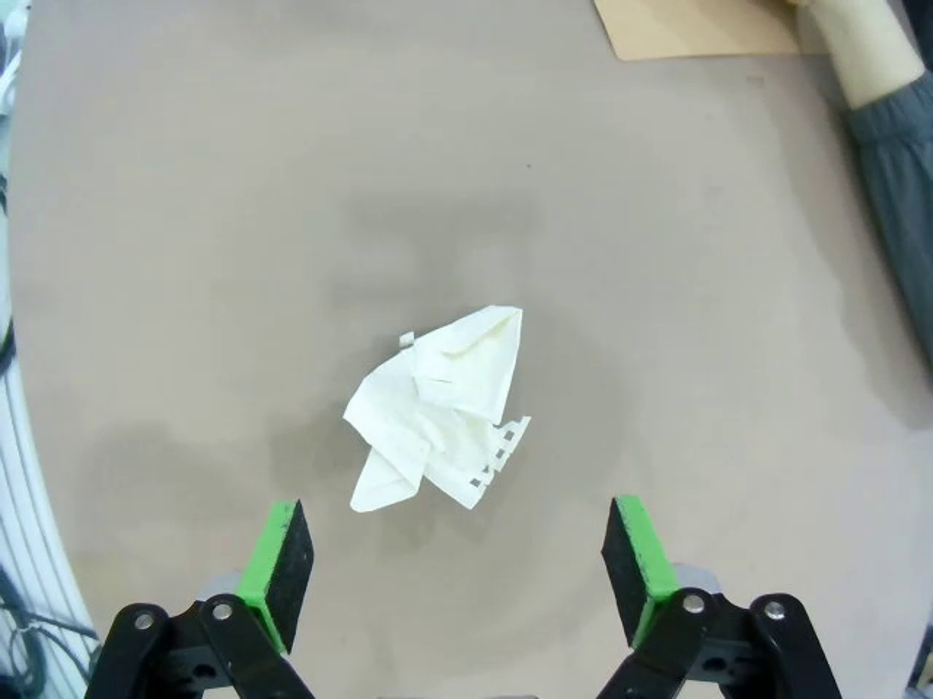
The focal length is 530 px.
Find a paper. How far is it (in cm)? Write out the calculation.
Location: (429, 408)
Opposite edges: (344, 418), (503, 405)
Span in pixels = sqrt((503 - 344)^2 + (418 - 405)^2) = 160 px
True span: about 6.5 cm
Depth = focal length * true span / span in pixels = 530 * 6.5 / 160 = 21.5 cm
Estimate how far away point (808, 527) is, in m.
0.250
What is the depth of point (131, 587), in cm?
22.3
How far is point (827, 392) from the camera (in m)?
0.242
